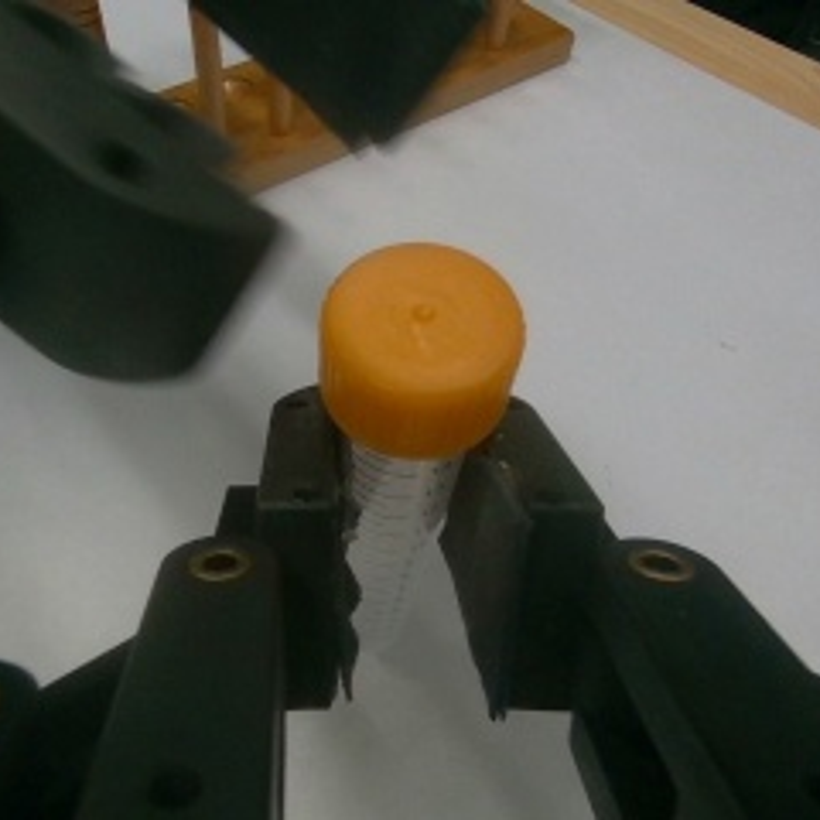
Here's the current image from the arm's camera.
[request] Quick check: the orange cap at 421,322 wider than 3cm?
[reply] Nope.
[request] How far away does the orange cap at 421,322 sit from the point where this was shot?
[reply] Roughly 64mm from the viewpoint.
